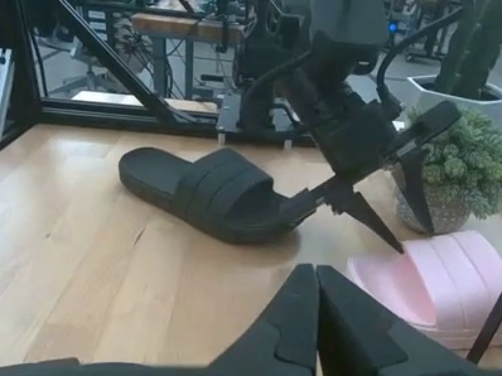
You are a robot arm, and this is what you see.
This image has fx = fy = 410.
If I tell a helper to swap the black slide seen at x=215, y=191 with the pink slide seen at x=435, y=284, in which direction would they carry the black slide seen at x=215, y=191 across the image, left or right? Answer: Right
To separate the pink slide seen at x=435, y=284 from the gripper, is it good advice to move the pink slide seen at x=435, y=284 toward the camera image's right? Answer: Yes
